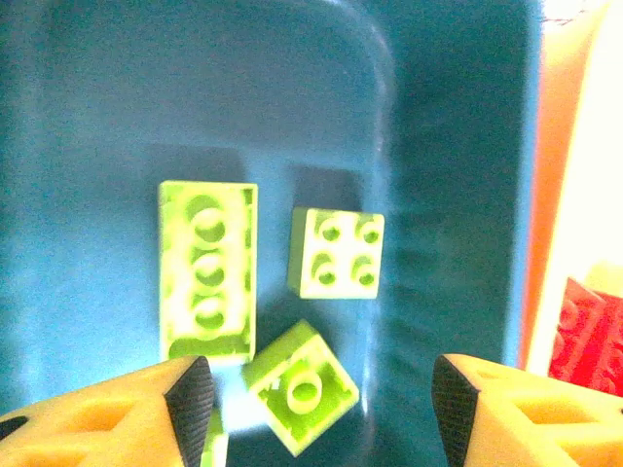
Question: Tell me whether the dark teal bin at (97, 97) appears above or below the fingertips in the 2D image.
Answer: Above

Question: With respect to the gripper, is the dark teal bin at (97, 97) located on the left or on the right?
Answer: Left

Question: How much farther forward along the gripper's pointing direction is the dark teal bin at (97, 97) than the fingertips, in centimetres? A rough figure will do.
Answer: 6 cm

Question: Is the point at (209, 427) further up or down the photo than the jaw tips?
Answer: Down

